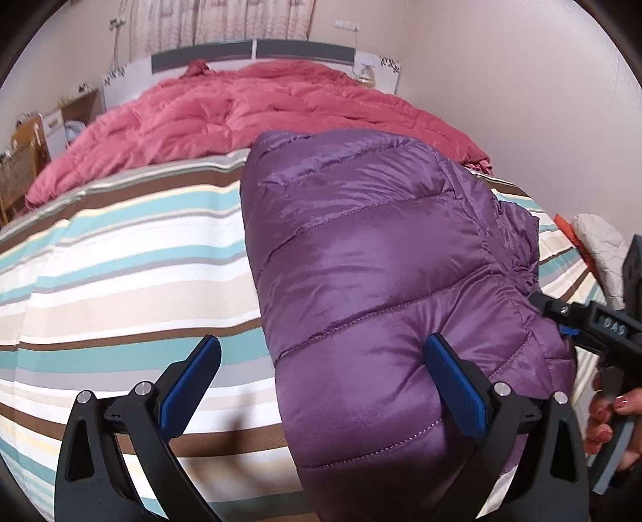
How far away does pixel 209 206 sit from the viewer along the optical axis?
0.261m

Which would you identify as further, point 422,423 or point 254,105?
point 254,105

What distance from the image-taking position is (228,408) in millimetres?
137

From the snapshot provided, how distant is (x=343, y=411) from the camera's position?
90mm

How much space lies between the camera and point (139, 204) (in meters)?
0.243

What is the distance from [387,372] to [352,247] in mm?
70

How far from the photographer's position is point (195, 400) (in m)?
0.076

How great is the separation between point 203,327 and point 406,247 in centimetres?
15.2

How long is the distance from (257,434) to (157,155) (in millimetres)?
543

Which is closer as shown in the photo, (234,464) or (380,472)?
(380,472)

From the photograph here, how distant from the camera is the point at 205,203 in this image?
262mm

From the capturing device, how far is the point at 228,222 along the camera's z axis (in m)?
0.250

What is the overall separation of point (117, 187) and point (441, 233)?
42.0 cm

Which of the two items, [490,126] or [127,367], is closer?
[127,367]

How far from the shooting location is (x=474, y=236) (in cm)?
15.4

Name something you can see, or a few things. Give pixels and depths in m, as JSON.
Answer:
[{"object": "striped bedsheet", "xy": [120, 261], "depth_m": 0.185}, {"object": "red quilt", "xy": [261, 105], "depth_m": 0.583}, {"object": "purple jacket", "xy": [373, 273], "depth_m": 0.128}]

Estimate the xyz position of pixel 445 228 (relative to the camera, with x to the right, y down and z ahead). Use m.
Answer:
(0.087, -0.028, 0.151)

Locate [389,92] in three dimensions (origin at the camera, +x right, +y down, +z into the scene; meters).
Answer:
(0.706, -1.788, 1.939)
